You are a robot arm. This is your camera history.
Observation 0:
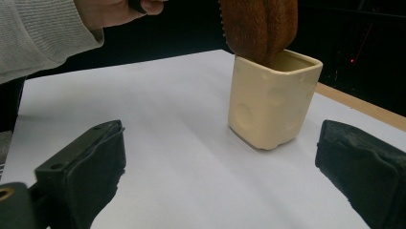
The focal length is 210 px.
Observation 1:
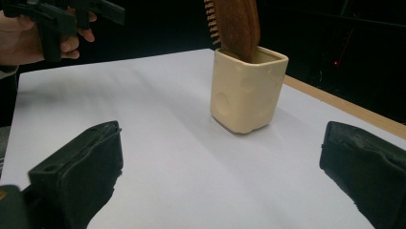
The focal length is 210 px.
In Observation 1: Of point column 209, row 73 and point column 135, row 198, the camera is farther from point column 209, row 73.
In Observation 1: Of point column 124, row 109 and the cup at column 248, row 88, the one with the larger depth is point column 124, row 109.
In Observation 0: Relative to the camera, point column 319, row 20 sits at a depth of 1.41 m.
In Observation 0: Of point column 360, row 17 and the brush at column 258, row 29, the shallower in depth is the brush at column 258, row 29.
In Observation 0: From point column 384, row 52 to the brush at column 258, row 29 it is 1.68 m.
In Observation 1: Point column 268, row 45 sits 1.54 m from the camera.
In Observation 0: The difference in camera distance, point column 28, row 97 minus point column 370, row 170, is 0.30 m.
